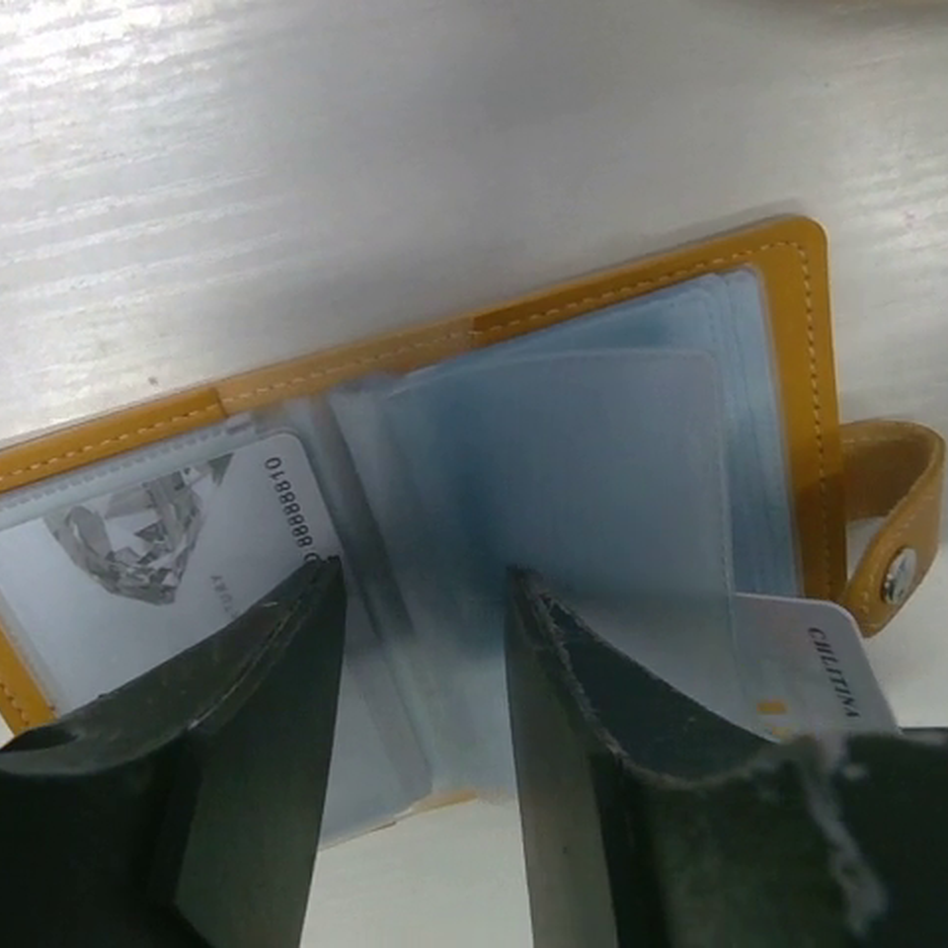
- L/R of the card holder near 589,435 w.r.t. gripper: right
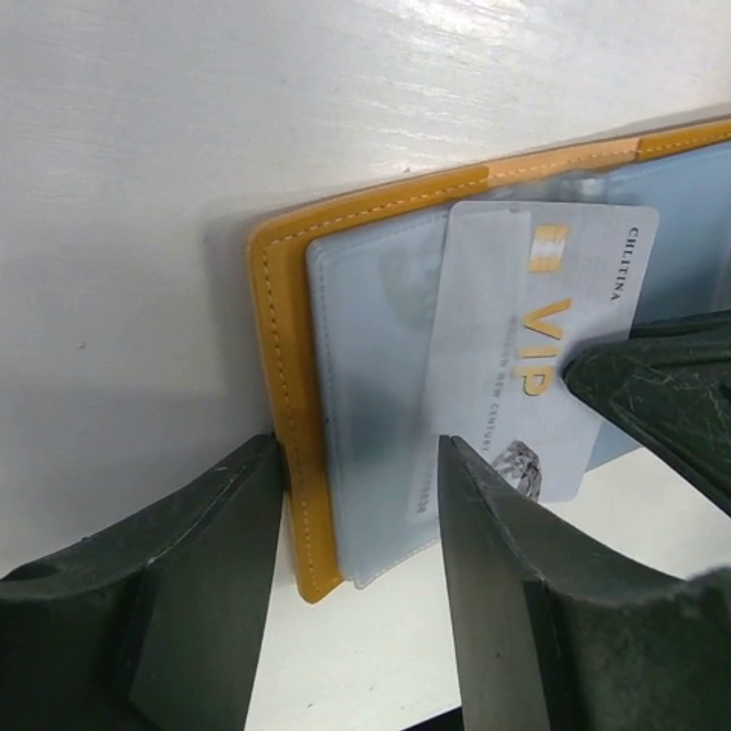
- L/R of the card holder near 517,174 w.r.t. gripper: right
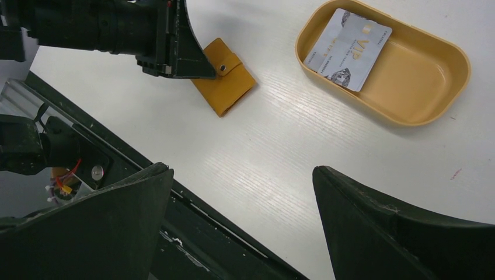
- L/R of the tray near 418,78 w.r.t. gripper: right
